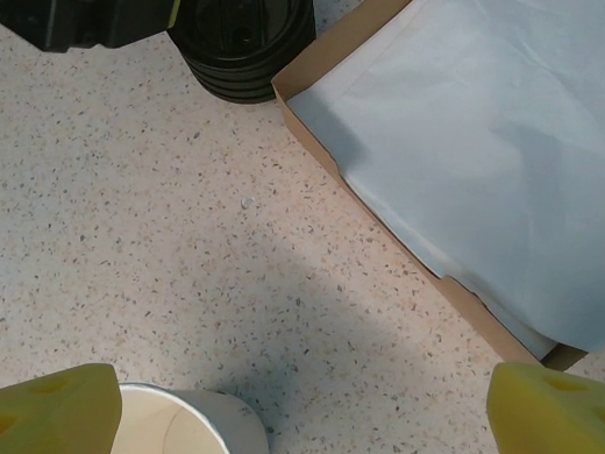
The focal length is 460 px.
Prompt: TCP to the shallow cardboard box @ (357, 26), side/vertical/depth components? Report lengths in centimeters. Roughly is fine.
Response: right: 3 centimetres, then up: 5 centimetres, then forward: 23 centimetres

